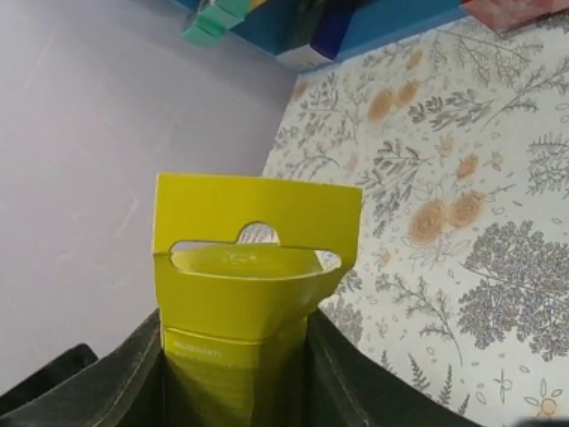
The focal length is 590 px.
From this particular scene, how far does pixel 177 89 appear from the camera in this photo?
825 mm

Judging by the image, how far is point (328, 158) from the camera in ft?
2.239

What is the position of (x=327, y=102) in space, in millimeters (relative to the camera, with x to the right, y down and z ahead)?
(52, -136, 741)

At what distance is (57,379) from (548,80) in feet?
1.258

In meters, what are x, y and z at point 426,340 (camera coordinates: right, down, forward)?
(0.105, 0.095, 0.441)

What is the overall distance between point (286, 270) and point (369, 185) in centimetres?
48.1

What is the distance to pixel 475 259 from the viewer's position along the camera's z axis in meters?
0.431

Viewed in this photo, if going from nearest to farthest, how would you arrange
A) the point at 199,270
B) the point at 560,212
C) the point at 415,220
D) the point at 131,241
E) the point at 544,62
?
the point at 199,270 → the point at 560,212 → the point at 544,62 → the point at 415,220 → the point at 131,241

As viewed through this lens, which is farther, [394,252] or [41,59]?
[41,59]

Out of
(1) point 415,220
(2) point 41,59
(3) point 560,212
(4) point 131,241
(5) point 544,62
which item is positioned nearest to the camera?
(3) point 560,212

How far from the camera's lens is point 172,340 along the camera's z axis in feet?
0.371

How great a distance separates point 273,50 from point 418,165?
0.356 metres

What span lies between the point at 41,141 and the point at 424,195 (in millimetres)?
502

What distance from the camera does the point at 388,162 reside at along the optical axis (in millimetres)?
573

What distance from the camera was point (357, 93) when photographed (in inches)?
26.76

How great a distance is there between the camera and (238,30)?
30.90 inches

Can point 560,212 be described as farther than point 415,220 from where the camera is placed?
No

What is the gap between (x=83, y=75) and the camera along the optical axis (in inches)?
30.21

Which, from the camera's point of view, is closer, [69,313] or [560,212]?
[560,212]

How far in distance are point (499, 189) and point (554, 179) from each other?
0.148ft

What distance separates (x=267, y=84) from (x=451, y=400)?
0.596 m

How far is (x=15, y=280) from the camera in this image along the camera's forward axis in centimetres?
74.3

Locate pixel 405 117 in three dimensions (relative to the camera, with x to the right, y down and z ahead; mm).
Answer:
(115, -92, 580)
